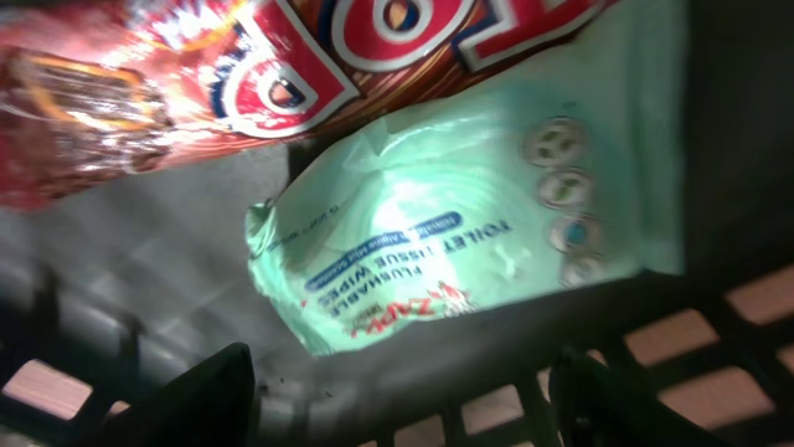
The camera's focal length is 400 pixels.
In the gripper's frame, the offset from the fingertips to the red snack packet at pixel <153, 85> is 5.8 cm to the left, 6.0 cm up and 2.9 cm forward.
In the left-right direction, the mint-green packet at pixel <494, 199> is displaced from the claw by 2.6 cm to the right.
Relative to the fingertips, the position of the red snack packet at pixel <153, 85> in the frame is higher.
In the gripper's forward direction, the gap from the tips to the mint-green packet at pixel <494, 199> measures 2.7 cm.
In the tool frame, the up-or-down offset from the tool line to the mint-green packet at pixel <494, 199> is 3.1 cm up.
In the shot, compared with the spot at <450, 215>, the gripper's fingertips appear lower.
